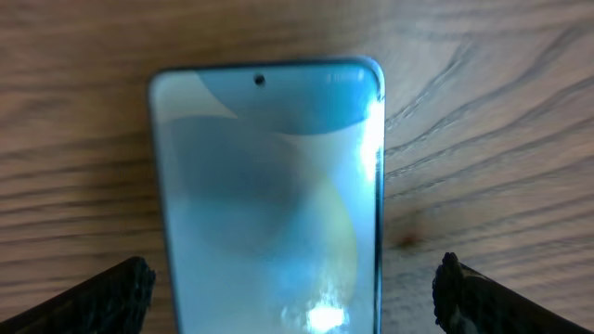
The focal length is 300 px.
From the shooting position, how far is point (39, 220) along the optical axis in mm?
119

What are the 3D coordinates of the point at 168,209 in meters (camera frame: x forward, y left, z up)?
(0.099, 0.043, -0.014)

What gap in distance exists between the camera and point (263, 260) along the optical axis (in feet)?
0.325

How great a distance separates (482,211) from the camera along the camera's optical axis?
0.346 feet

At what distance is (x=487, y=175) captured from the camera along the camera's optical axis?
0.338 feet

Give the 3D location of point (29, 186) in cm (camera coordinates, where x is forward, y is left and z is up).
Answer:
(11.6, 10.5, -0.8)

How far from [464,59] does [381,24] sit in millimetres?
29

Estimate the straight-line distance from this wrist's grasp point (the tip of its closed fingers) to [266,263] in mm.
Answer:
10

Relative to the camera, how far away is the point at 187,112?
92 millimetres

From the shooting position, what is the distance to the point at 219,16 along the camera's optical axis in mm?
99

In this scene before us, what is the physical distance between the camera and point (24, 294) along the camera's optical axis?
0.125 metres

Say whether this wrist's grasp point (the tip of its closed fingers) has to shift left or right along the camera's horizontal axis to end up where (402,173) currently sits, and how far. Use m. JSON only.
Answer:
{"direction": "right", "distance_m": 0.037}

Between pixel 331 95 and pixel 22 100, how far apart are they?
113 millimetres

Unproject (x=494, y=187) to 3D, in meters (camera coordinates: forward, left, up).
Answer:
(0.104, -0.068, -0.007)

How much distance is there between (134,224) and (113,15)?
75mm

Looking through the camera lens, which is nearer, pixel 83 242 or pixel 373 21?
pixel 373 21

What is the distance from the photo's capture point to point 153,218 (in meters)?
0.114

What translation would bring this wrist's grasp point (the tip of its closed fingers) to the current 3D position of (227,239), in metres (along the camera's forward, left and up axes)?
(0.003, 0.022, 0.010)

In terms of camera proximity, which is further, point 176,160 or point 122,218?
point 122,218

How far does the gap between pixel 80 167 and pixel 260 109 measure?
7.6 centimetres

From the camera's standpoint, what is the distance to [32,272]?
12.3 centimetres

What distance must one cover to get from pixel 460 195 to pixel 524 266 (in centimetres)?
3.7

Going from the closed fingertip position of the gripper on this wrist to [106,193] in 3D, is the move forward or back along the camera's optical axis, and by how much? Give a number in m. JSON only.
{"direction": "forward", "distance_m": 0.019}

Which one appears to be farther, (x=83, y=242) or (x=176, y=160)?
(x=83, y=242)

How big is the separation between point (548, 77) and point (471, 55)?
0.026m
